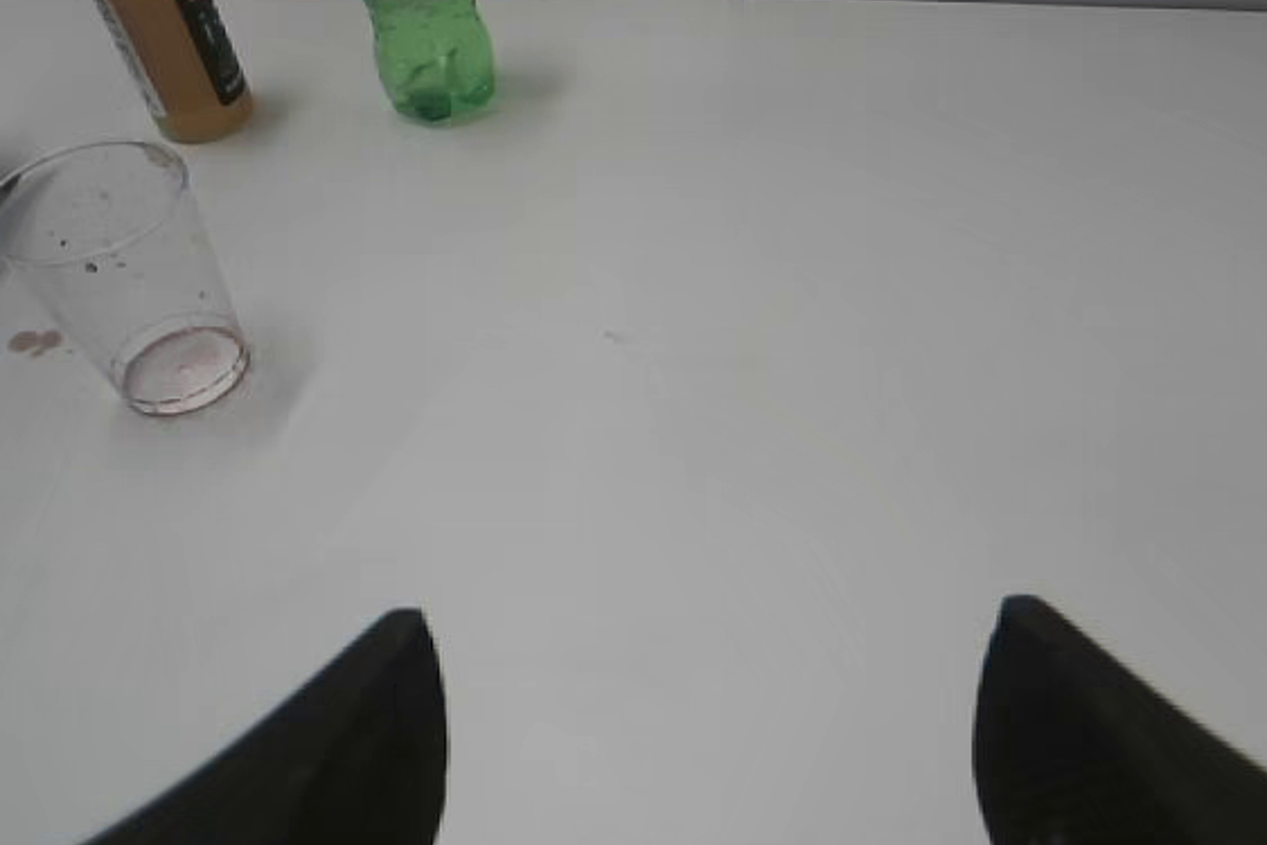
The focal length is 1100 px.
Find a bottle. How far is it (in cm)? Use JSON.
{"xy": [158, 10], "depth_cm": 53.7}
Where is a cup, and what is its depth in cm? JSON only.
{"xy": [147, 325], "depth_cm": 41.6}
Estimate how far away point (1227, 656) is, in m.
0.373
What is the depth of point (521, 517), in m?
0.419
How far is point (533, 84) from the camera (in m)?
0.603
